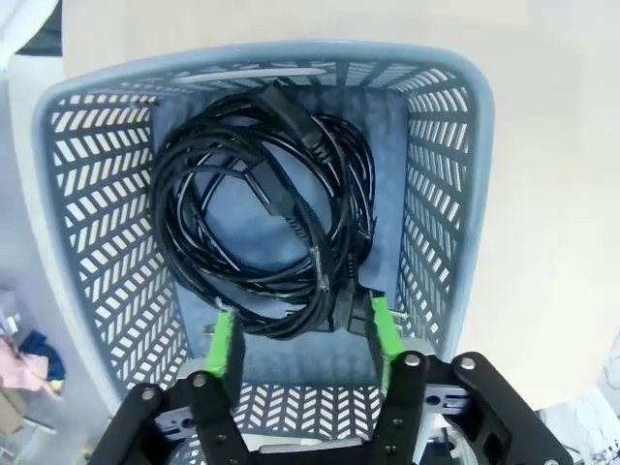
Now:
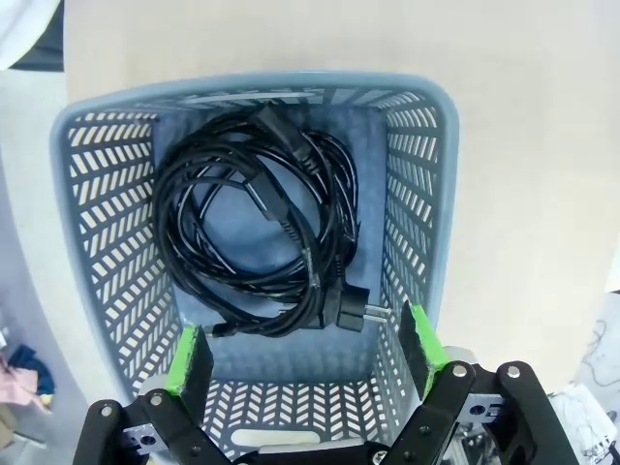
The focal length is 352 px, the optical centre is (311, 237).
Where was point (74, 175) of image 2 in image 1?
[58, 164]
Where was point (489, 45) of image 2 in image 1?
[519, 27]
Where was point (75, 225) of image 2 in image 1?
[59, 217]
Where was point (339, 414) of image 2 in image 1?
[347, 421]
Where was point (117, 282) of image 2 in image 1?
[109, 278]
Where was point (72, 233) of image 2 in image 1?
[56, 227]
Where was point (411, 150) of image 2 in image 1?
[436, 139]
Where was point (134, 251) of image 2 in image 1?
[129, 244]
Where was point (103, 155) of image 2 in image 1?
[93, 141]
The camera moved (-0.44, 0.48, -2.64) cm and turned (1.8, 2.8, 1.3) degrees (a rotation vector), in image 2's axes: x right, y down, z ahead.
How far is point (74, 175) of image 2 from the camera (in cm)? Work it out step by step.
Match in image 1: (58, 164)
Lens distortion: too large to triangulate
Estimated depth ≈ 17.7 cm
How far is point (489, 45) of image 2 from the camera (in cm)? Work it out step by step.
Match in image 1: (519, 27)
Lens distortion: too large to triangulate
Estimated depth ≈ 24.7 cm
